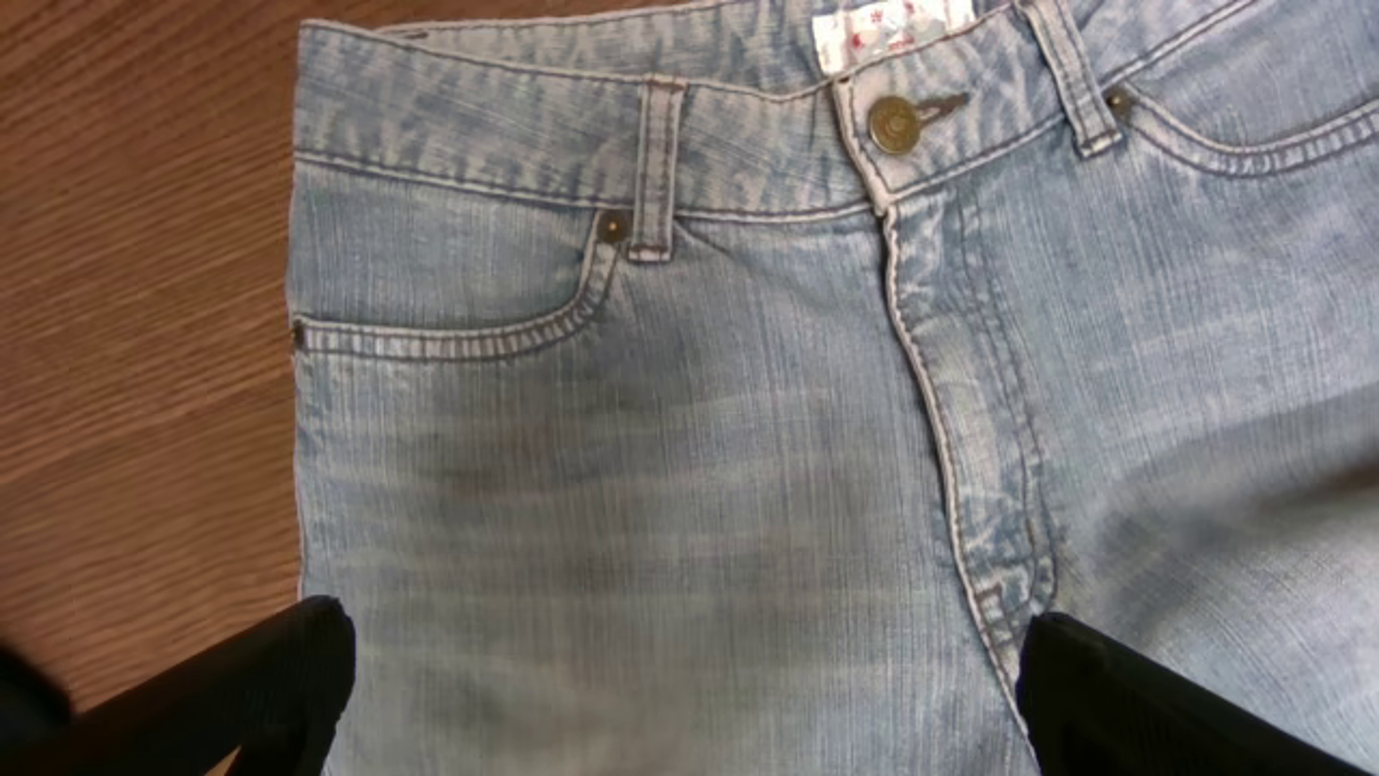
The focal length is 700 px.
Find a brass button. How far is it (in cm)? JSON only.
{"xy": [893, 119], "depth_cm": 22.0}
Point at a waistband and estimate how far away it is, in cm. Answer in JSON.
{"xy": [485, 106], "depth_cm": 22.6}
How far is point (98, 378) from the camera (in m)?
0.24
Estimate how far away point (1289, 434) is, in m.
0.22
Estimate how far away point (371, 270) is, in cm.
23.1
